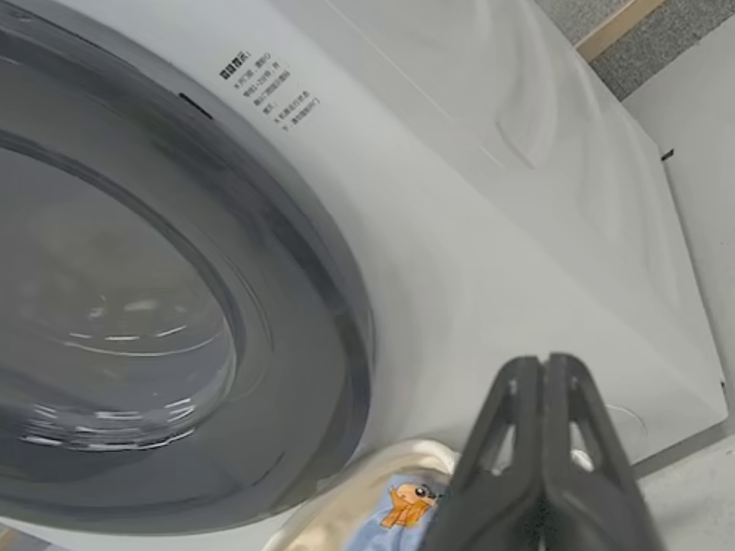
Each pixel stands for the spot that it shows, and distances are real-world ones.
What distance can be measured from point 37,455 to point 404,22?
466mm

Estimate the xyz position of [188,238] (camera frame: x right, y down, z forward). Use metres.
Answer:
(-0.107, -0.022, 0.485)

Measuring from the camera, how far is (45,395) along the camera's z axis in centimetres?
67.9

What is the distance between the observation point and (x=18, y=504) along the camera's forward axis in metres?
0.686

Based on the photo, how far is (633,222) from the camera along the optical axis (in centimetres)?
62.2

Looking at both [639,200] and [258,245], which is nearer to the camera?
[258,245]

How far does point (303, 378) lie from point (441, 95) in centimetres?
21.5

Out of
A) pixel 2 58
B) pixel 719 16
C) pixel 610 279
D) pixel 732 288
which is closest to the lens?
pixel 2 58

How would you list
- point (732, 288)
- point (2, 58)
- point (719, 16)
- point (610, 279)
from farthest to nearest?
point (719, 16) → point (732, 288) → point (610, 279) → point (2, 58)

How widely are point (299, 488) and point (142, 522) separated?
0.153 meters

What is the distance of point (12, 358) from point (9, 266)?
10.7 centimetres

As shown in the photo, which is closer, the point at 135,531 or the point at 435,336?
the point at 435,336

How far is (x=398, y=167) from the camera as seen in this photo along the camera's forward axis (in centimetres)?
44.1

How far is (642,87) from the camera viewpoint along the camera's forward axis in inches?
40.30

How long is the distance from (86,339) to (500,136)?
359 millimetres

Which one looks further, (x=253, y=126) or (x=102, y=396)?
(x=102, y=396)

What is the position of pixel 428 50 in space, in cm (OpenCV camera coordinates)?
(4.0, -15.2, 49.7)

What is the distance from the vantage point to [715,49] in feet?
3.044

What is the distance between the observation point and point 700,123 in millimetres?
860

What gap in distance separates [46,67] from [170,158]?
0.226ft

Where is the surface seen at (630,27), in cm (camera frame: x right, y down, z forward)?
(36.6, -35.4, 98.0)

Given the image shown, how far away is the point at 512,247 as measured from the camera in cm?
46.9

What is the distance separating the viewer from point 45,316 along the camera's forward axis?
2.025 ft
